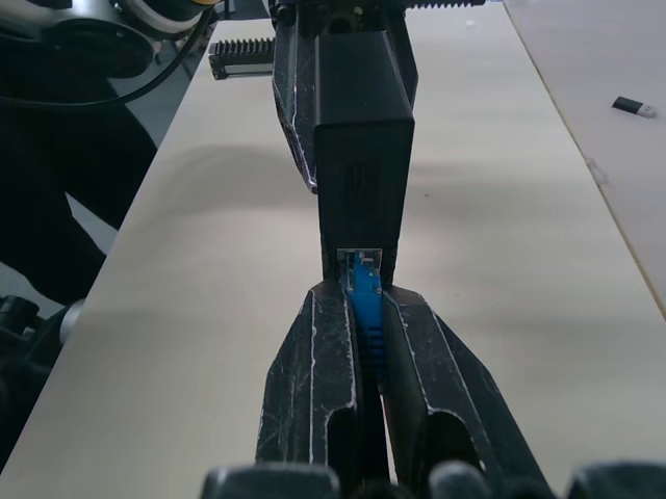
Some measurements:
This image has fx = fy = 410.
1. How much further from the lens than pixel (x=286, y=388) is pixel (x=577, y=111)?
roughly 0.310 m
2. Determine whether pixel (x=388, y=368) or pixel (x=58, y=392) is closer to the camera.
pixel (x=388, y=368)
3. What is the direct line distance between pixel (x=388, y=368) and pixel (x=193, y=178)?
roughly 0.315 m
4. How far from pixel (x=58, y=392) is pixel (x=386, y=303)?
roughly 0.243 m
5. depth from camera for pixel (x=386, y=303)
roughly 0.086 m
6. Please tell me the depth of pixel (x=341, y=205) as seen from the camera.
roughly 0.090 m
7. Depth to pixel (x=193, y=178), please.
roughly 0.352 m
